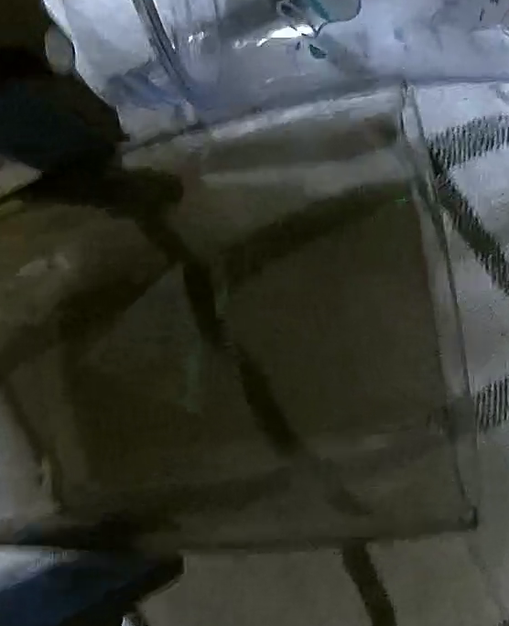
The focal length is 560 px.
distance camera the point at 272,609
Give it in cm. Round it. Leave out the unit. 12
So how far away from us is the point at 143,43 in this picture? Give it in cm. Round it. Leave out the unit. 13
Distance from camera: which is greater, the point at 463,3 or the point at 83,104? point at 463,3
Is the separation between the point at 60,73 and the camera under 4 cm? no
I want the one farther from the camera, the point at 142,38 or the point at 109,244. point at 142,38
